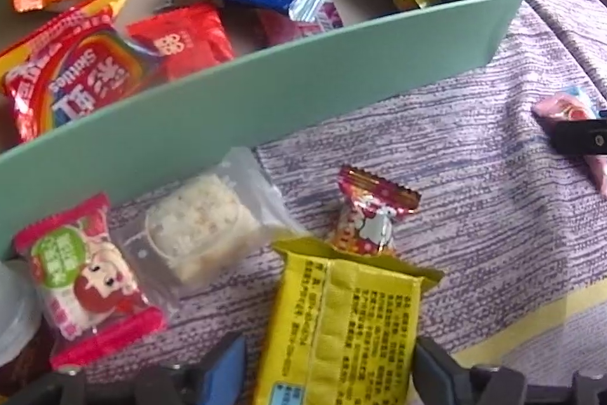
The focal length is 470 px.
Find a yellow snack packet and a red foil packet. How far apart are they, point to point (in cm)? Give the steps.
Yellow snack packet: at (341, 337), depth ~ 14.6 cm
Red foil packet: at (376, 203), depth ~ 19.2 cm
Gap across the image ~ 4.8 cm
Depth gap = 19.2 - 14.6 = 4.6 cm
Distance = sqrt(gap across the image**2 + depth gap**2) = sqrt(4.8**2 + 4.6**2) = 6.6 cm
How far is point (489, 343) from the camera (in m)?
0.182
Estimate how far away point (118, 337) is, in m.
0.142
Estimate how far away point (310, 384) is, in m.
0.139
